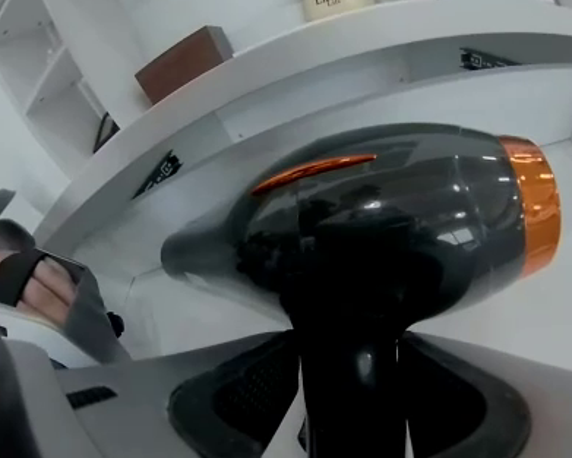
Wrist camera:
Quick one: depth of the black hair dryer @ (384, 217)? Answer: The depth is 7.1 centimetres.
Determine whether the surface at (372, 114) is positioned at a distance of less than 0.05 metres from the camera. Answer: No.
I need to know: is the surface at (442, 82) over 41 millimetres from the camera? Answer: Yes.
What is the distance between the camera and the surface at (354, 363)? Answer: Estimated at 8.5 centimetres.
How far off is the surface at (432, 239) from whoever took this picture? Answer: It's roughly 6.5 centimetres from the lens.
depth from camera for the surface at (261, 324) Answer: About 15.3 centimetres.
